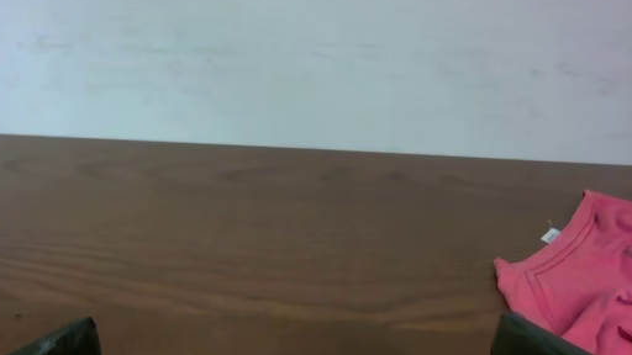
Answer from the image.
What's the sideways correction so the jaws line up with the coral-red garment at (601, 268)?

28.5 centimetres right

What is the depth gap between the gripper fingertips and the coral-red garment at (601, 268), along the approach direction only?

about 24.0 centimetres

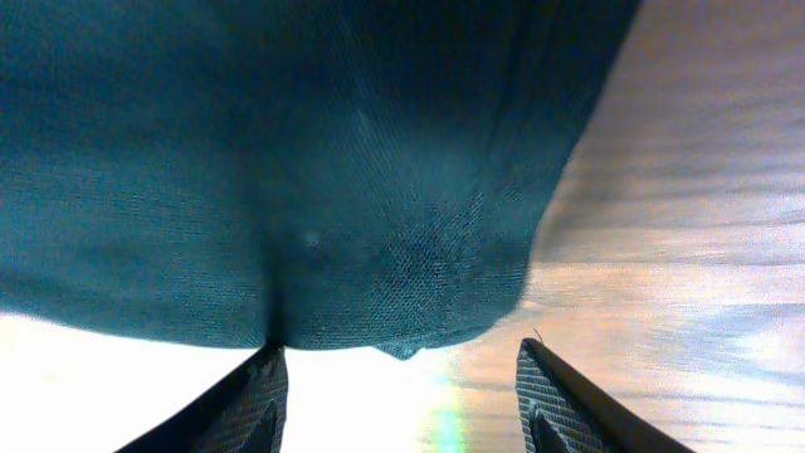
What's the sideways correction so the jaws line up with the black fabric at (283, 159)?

2.4 centimetres left

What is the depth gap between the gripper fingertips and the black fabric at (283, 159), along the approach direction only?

about 1.2 centimetres

